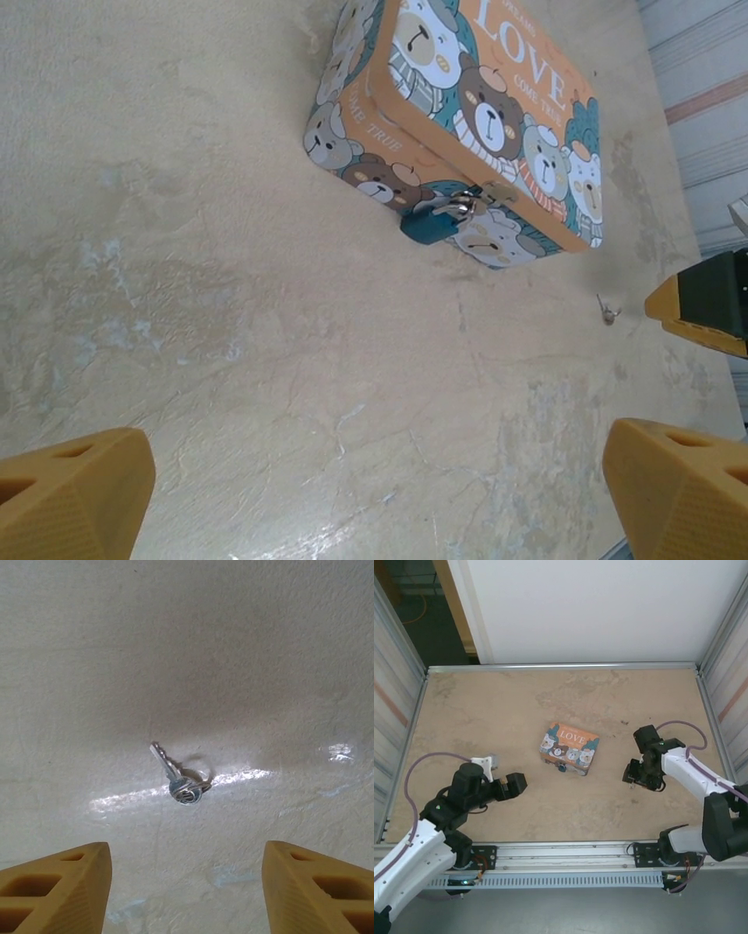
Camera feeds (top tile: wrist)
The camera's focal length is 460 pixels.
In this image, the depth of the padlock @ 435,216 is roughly 0.257 m.
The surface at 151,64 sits 0.198 m from the camera.
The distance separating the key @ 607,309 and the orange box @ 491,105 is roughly 0.274 m.
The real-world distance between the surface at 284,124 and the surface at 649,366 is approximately 0.420 m.
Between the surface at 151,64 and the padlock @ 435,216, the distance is 0.157 m.
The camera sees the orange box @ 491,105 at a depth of 0.226 m.
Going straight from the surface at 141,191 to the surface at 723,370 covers 0.697 m.
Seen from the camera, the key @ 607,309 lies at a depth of 0.417 m.
